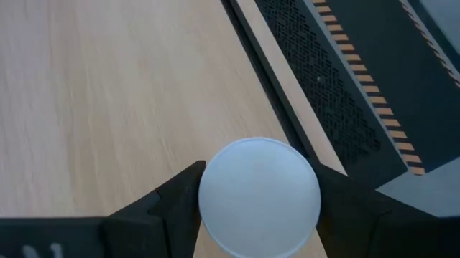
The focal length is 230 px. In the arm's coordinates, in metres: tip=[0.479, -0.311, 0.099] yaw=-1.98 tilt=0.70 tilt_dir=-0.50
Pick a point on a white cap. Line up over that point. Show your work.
White cap: pixel (259, 197)
Going straight down, the gripper lands at: (254, 169)
Offset right in the image ≈ -0.003 m
Offset up in the image ≈ -0.015 m
Image right, in the arm's axes = (cos(yaw), sin(yaw)) = (cos(-1.98), sin(-1.98)) = (-0.398, -0.917)
Image up, in the arm's axes = (-sin(yaw), cos(yaw)) = (0.917, -0.398)
Move = offset right * image right + offset up * image up = -0.003 * (-0.398, -0.917) + (-0.015) * (0.917, -0.398) = (-0.013, 0.009) m
Goal = tip + move = (0.479, -0.311) + (-0.013, 0.009) = (0.466, -0.302) m
Distance to move = sqrt((-0.013)^2 + 0.009^2) = 0.016 m
Lined up to begin with (within 0.02 m)? 0.016 < 0.02, so yes
